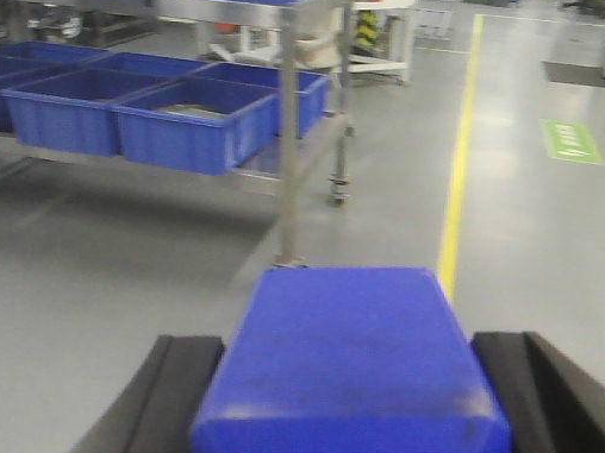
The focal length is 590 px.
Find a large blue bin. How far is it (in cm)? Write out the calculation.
Location: (351, 406)
Opposite edges: (207, 393), (493, 393)
Size in pixels = 493 − 207 = 286 px
Real size ≈ 4.1 cm
Distance = focal length × real size ÷ size in pixels = 590 × 4.1 ÷ 286 = 8.5 cm
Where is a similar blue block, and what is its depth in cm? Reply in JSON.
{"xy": [60, 113], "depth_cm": 175.8}
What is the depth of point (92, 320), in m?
1.640
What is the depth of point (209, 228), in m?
2.150
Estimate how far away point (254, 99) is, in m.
2.078
